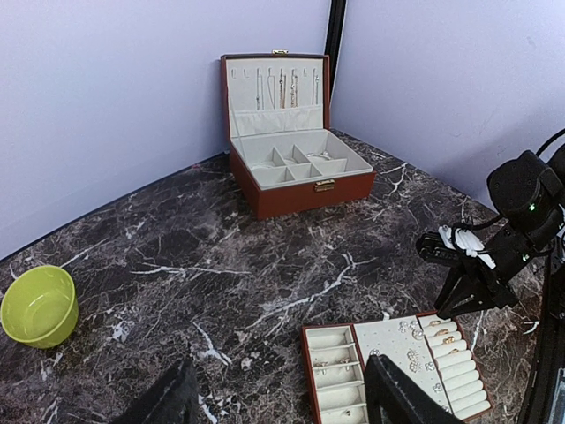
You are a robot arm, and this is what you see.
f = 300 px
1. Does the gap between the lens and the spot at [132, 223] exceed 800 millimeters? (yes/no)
no
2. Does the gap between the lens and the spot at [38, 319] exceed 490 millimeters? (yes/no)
no
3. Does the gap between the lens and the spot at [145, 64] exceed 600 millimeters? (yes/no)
no
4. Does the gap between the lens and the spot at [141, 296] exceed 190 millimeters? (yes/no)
yes
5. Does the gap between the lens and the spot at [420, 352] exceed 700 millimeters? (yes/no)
no
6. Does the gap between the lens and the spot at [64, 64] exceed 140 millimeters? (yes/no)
yes
